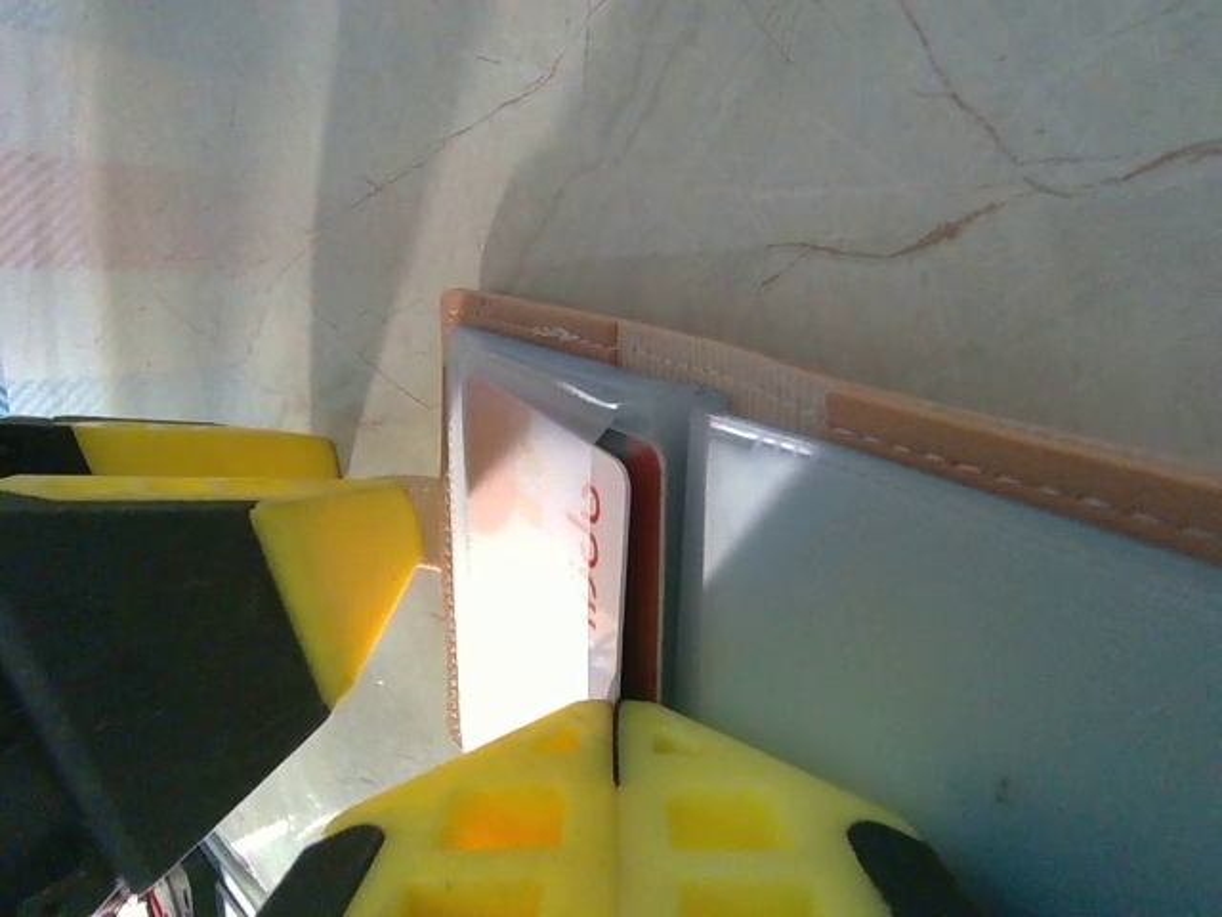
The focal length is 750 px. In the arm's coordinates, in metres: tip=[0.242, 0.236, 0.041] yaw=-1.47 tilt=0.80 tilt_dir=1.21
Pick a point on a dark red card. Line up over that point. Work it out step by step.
Dark red card: pixel (648, 575)
Where the gripper would land: (753, 666)
Gap right in the image ≈ 0.000 m
Gap up in the image ≈ 0.021 m
Image right, in the arm's axes = (cos(yaw), sin(yaw)) = (cos(-1.47), sin(-1.47)) = (0.101, -0.995)
Image up, in the arm's axes = (-sin(yaw), cos(yaw)) = (0.995, 0.101)
Move = gap right * image right + gap up * image up = 0.000 * (0.101, -0.995) + 0.021 * (0.995, 0.101) = (0.021, 0.002) m
Target = tip + move = (0.242, 0.236) + (0.021, 0.002) = (0.263, 0.238) m
Distance to move = sqrt(0.021^2 + 0.002^2) = 0.021 m
Lined up before the move (within 0.02 m)? 0.021 >= 0.02, so no
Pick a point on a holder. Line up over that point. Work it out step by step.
Holder: pixel (993, 469)
Where the gripper would land: (753, 666)
Gap right in the image ≈ 0.035 m
Gap up in the image ≈ 0.036 m
Image right, in the arm's axes = (cos(yaw), sin(yaw)) = (cos(-1.47), sin(-1.47)) = (0.101, -0.995)
Image up, in the arm's axes = (-sin(yaw), cos(yaw)) = (0.995, 0.101)
Move = gap right * image right + gap up * image up = 0.035 * (0.101, -0.995) + 0.036 * (0.995, 0.101) = (0.039, -0.031) m
Target = tip + move = (0.242, 0.236) + (0.039, -0.031) = (0.281, 0.205) m
Distance to move = sqrt(0.039^2 + (-0.031)^2) = 0.050 m
Lined up before the move (within 0.02 m)? 0.050 >= 0.02, so no
